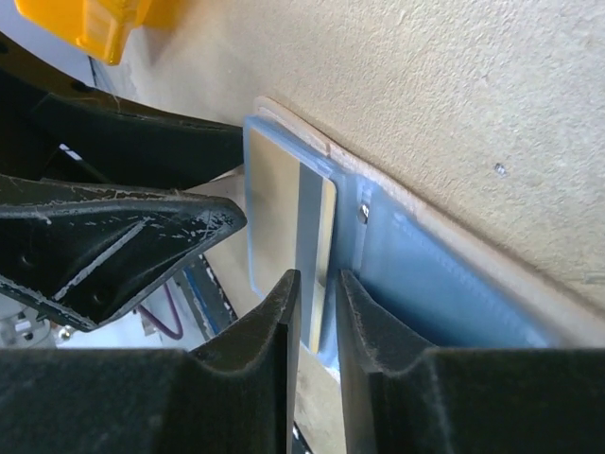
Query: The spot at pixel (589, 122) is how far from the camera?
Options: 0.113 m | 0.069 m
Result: 0.069 m
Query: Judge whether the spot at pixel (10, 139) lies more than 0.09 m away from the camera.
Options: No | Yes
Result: Yes
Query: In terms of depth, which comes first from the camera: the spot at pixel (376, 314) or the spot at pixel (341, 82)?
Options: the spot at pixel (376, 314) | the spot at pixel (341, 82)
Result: the spot at pixel (376, 314)
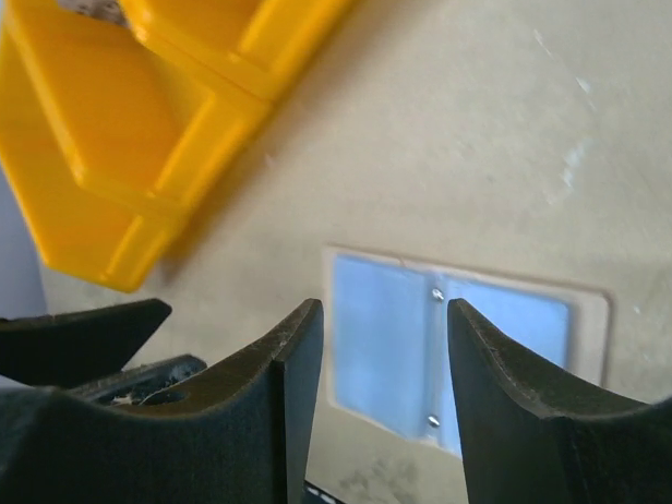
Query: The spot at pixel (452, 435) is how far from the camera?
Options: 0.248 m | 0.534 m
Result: 0.248 m
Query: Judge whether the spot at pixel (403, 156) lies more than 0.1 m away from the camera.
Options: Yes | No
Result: Yes
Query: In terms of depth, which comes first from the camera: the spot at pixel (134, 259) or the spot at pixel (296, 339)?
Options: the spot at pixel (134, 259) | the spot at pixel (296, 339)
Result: the spot at pixel (296, 339)
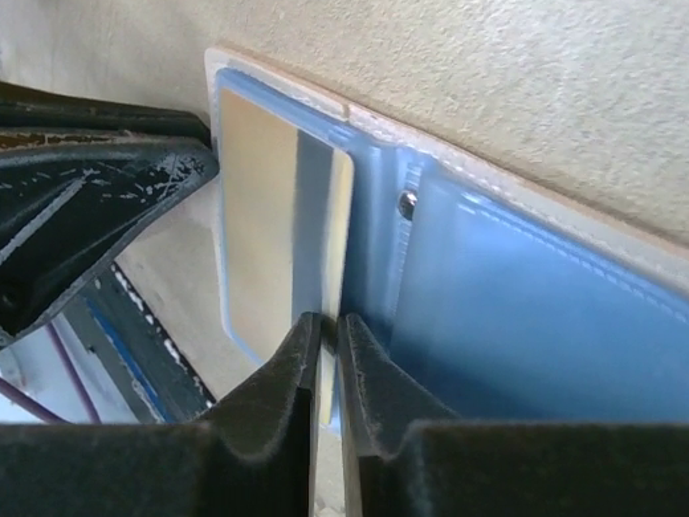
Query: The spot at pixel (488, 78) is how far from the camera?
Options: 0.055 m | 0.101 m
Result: 0.101 m
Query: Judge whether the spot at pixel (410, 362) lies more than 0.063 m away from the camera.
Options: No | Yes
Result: Yes
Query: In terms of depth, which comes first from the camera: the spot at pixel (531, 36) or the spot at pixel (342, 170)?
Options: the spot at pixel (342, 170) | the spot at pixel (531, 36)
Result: the spot at pixel (531, 36)
